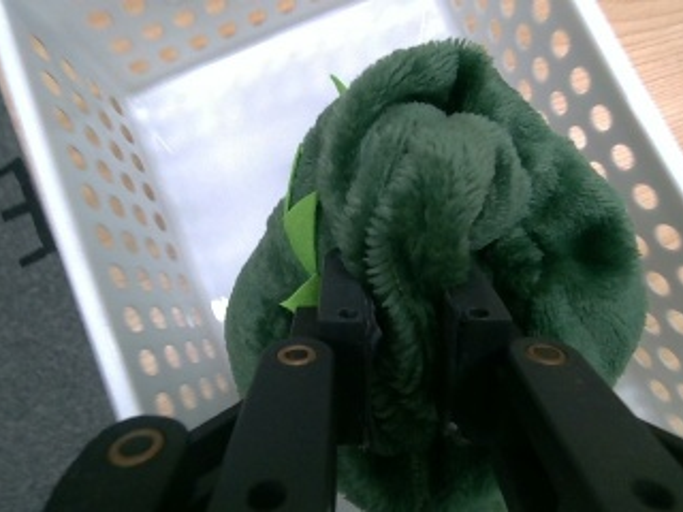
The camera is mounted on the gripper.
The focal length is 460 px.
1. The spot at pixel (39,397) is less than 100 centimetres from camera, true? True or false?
true
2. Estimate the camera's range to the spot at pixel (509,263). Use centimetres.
Maybe 10.4 centimetres.
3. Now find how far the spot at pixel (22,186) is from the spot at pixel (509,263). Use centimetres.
96.3 centimetres or so.
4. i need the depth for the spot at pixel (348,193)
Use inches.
The spot at pixel (348,193) sits about 3.6 inches away.
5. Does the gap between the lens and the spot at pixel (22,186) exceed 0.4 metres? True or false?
true
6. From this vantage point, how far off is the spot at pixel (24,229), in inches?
The camera is 32.5 inches from the spot at pixel (24,229).
